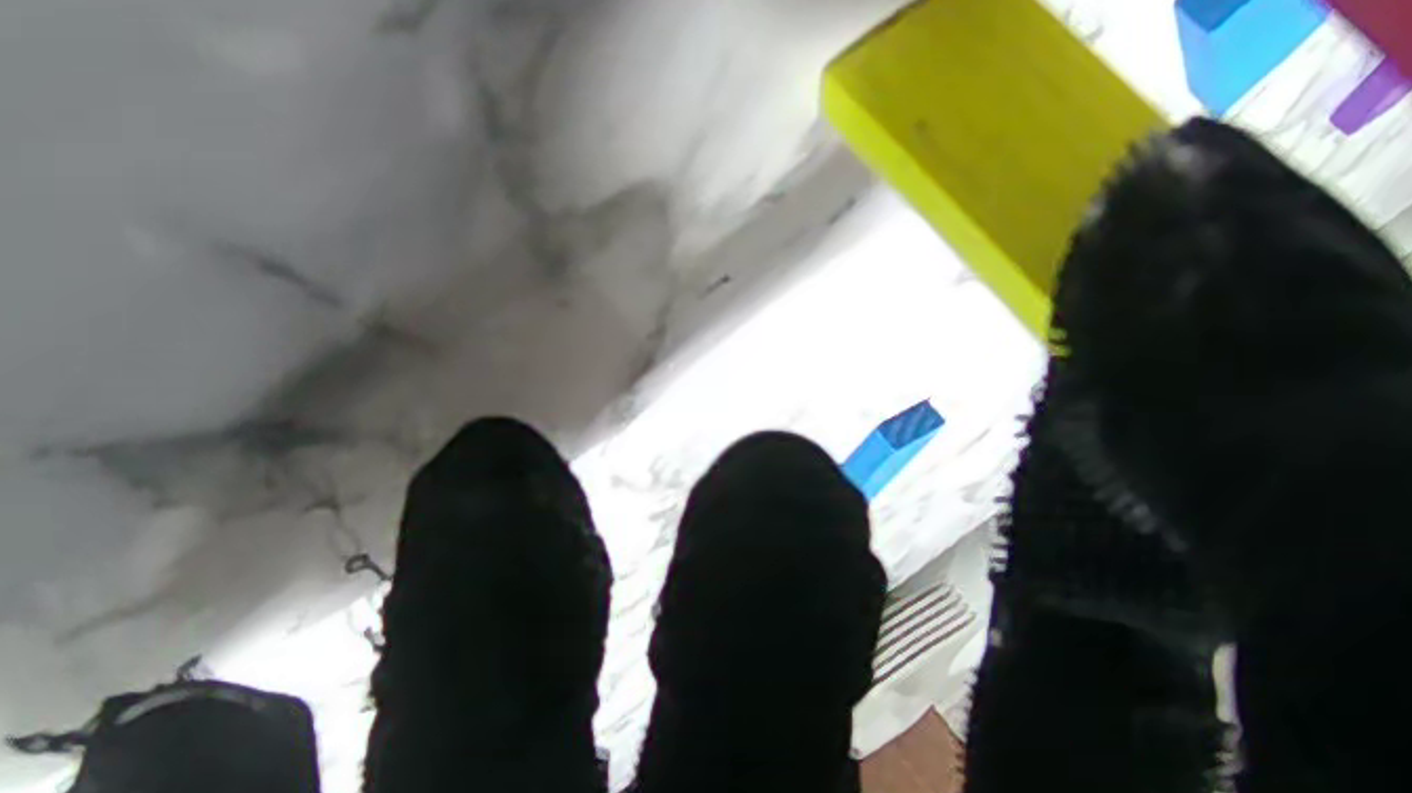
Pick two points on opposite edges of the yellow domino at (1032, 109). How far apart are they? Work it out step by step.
Actual span ~ 2.1 cm
Edge pixels: (924, 219), (1093, 49)
Apparent span = sqrt((1093 - 924)**2 + (219 - 49)**2) = 240 px
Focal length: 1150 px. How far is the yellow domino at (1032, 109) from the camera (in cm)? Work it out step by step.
Depth = focal length * actual span / apparent span = 1150 * 2.1 / 240 = 10.1 cm
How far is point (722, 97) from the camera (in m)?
0.095
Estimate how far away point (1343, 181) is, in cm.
41.5
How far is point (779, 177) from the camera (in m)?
0.115
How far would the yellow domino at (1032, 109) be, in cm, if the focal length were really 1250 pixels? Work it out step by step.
Depth = focal length * actual span / apparent span = 1250 * 2.1 / 240 = 10.9 cm
